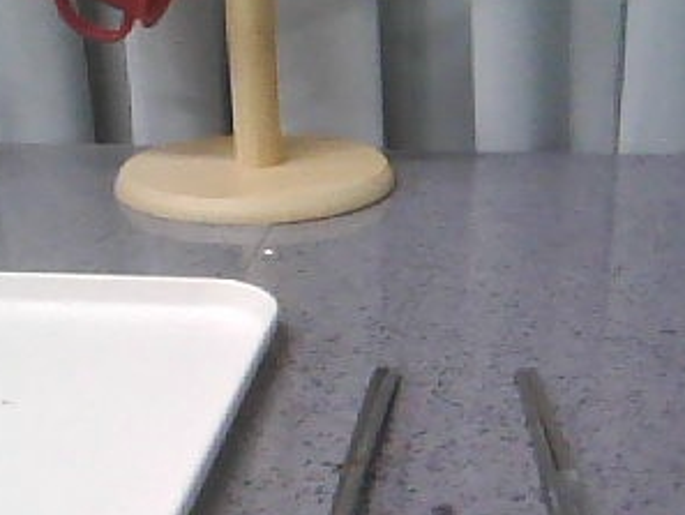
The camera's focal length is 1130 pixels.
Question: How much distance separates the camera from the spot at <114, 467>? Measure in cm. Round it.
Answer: Estimated at 34 cm.

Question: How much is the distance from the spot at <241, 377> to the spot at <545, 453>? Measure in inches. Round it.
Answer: roughly 4 in

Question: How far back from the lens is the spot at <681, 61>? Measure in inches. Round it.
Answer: The depth is 26 in.

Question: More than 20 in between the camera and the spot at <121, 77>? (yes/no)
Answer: yes

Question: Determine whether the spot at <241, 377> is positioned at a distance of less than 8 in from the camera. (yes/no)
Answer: no

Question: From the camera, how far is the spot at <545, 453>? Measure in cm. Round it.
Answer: Around 34 cm.

